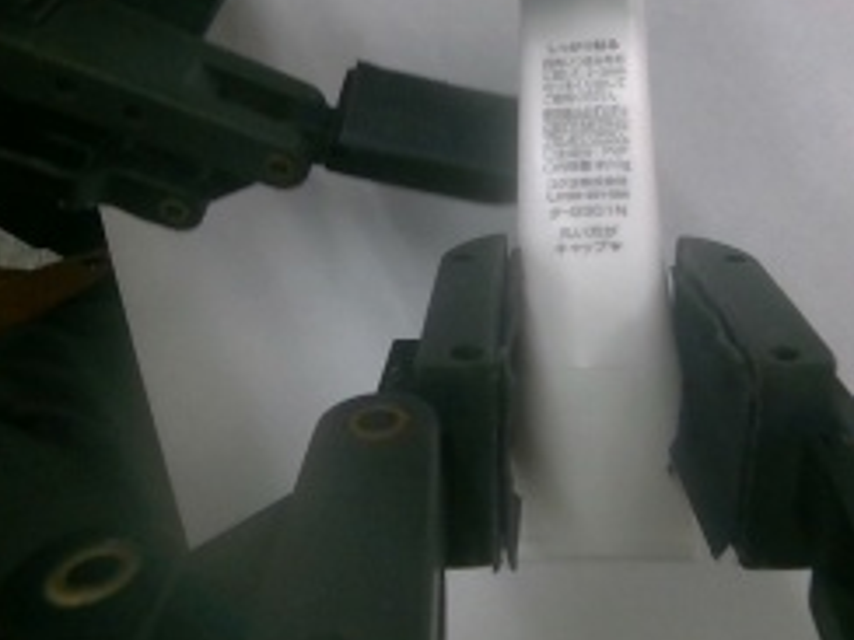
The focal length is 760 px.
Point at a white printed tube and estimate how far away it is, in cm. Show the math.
Location: (600, 372)
Edges: (523, 268), (659, 257)
Span in pixels = √((659 − 523)² + (268 − 257)²) = 136 px
Actual span ≈ 1.5 cm
Distance from the camera = focal length × actual span ÷ span in pixels = 760 × 1.5 ÷ 136 = 8.4 cm
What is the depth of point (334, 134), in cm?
12.7
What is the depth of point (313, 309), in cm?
17.3
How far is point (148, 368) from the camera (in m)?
0.181
